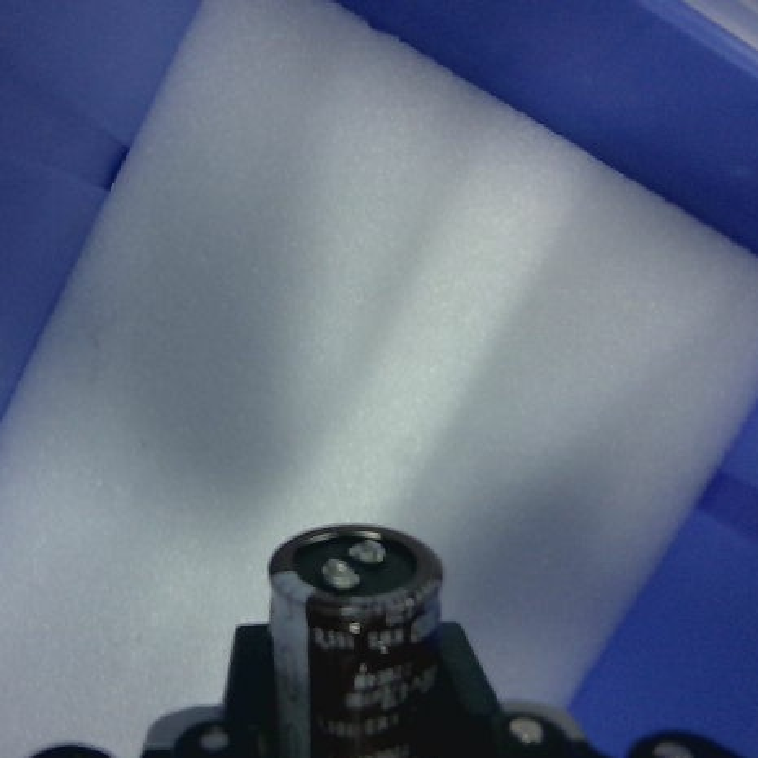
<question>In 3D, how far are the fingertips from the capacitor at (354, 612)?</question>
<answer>4.6 centimetres in a straight line.</answer>
